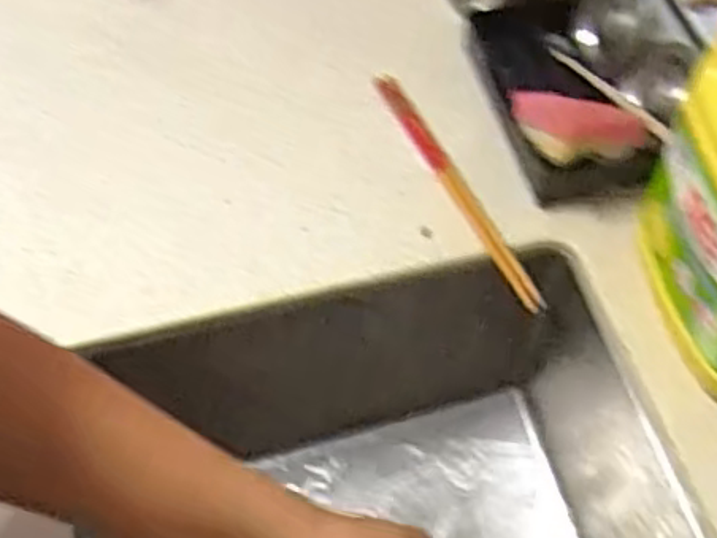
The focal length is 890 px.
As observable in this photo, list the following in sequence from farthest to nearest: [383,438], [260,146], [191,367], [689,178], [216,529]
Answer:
[383,438] > [260,146] > [191,367] > [689,178] > [216,529]

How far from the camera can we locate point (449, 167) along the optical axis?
677mm

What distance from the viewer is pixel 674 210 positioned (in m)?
0.526

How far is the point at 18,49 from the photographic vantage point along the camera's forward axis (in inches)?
30.34

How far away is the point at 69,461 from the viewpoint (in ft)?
1.423

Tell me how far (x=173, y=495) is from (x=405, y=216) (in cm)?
28.5

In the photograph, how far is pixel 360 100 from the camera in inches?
28.33

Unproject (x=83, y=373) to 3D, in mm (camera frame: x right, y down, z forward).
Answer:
(-124, 48, 438)

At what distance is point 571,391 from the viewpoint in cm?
78.1

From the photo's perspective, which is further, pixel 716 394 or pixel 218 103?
pixel 218 103

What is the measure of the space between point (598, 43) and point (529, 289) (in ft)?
0.782

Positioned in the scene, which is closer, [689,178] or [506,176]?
[689,178]

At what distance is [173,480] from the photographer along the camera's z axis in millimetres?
435

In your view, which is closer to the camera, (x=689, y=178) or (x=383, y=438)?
(x=689, y=178)

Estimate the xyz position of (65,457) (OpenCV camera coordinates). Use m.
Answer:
(-0.130, 0.085, 0.433)

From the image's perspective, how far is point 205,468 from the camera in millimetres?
436

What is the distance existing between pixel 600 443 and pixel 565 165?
0.292m

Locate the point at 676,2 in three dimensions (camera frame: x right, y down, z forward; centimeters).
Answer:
(24.4, -20.6, 65.6)

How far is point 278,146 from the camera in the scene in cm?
71.1

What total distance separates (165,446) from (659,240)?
0.324 m

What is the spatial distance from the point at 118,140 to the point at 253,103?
0.344ft

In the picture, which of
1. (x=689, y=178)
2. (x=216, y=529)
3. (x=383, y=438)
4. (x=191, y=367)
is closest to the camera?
(x=216, y=529)

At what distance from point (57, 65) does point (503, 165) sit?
36.9cm
